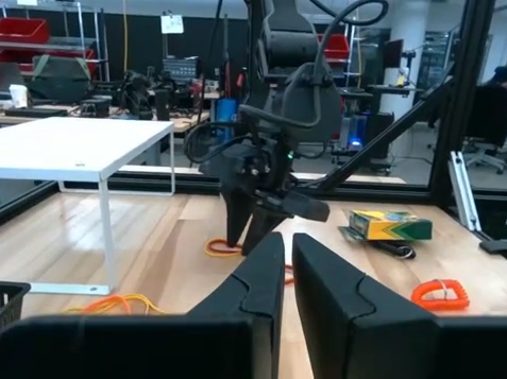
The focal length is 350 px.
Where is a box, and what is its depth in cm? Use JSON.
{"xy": [378, 225], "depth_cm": 48.0}
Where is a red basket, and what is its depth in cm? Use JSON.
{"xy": [19, 30], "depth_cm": 366.2}
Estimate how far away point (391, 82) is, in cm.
348.8
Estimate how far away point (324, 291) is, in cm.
7.1
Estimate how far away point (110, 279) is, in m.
0.360
